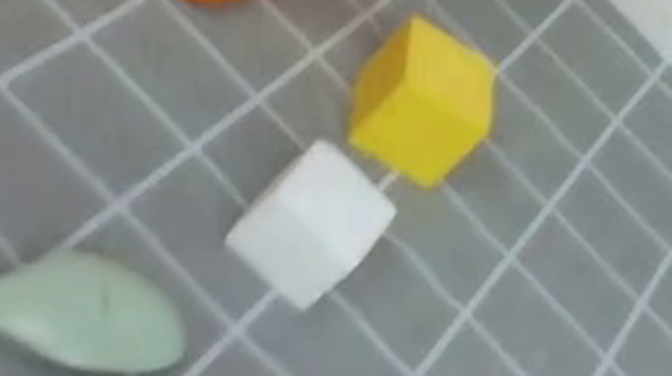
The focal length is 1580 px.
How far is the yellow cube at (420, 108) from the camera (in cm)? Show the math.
Real size: about 4.8 cm
Edge pixels: (388, 163), (460, 41)
Size in the image = sqrt((460 - 388)^2 + (163 - 41)^2) = 142 px
Distance from the camera = focal length * real size / size in the image = 1580 * 4.8 / 142 = 53.4 cm
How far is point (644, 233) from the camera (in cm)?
60.7
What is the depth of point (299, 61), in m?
0.538
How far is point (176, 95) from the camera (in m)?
0.490
